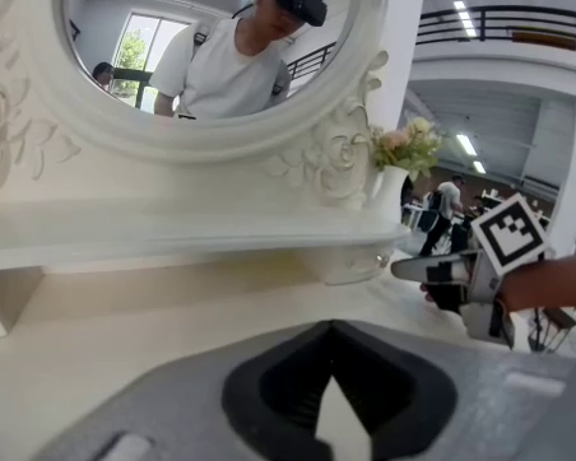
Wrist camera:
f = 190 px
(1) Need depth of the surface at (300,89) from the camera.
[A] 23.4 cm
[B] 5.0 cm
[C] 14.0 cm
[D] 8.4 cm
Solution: A
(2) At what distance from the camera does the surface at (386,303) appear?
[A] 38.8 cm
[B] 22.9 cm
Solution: B
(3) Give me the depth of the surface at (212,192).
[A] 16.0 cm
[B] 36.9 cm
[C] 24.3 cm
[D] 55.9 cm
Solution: C
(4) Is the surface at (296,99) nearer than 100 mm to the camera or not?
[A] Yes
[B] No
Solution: B
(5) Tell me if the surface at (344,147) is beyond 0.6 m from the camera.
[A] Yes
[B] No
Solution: B
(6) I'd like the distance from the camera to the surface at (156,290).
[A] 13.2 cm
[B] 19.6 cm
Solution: B
